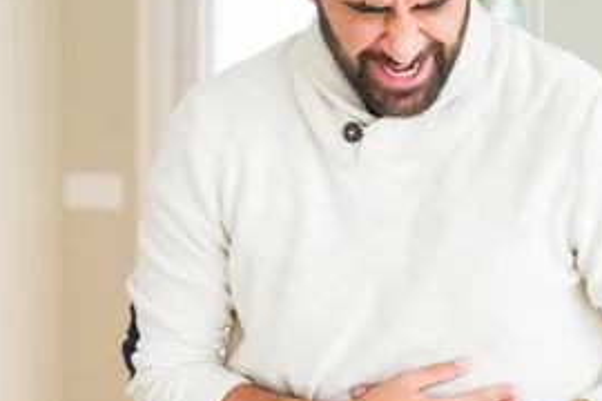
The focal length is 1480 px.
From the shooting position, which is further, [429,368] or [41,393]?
[41,393]

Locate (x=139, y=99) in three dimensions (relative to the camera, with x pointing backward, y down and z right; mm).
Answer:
(-4140, -285, -454)

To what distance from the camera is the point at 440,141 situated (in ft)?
5.67

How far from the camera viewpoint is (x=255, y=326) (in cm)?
177

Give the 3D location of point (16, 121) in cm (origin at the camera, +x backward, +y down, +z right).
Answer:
(-429, -23, -83)

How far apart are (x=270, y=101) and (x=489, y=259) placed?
0.35 metres

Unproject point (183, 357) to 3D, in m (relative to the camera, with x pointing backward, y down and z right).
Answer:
(-1.79, 0.19, -0.14)

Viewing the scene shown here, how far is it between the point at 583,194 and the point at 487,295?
0.15 m

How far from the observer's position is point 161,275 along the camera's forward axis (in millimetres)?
1805

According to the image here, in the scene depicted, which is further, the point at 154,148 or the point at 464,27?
the point at 154,148

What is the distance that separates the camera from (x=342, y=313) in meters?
1.71

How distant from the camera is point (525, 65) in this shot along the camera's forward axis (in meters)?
1.75

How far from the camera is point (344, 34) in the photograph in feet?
5.65

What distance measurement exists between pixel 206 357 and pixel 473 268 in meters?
0.36

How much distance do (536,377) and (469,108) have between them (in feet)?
1.05

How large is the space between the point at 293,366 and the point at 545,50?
0.48 meters

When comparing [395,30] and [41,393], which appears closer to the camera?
[395,30]

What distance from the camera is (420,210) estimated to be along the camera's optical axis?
172 centimetres

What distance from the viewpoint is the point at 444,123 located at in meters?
1.73

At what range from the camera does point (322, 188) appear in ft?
5.78

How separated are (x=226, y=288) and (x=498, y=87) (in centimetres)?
41
